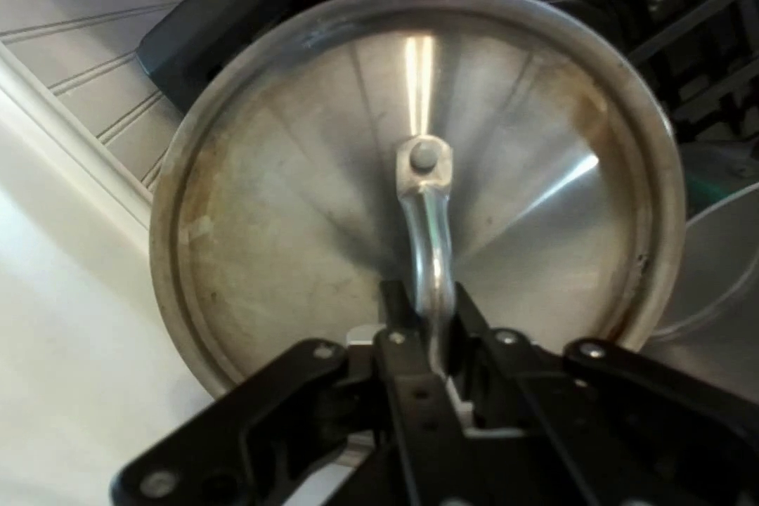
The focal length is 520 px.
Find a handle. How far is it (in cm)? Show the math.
Pixel: (428, 225)
Endpoints: (423, 134), (428, 334)
Apparent size = sqrt((428 - 423)^2 + (334 - 134)^2) = 200 px
Actual size: about 6.2 cm
Depth = focal length * actual size / apparent size = 520 * 6.2 / 200 = 16.1 cm
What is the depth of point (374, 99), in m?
0.17
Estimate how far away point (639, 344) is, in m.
0.20
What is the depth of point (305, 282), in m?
0.19
